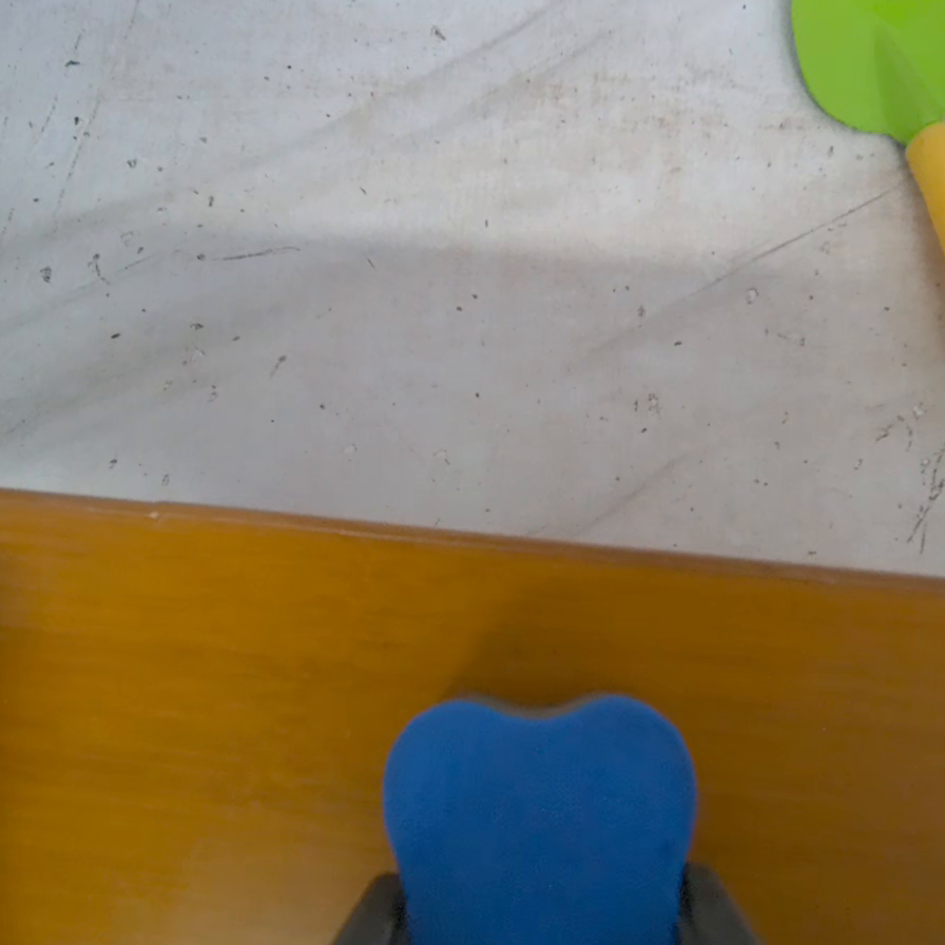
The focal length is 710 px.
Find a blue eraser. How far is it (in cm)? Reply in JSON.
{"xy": [538, 810], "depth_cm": 8.5}
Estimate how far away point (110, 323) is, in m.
0.274
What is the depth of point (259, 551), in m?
0.111
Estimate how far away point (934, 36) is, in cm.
27.1
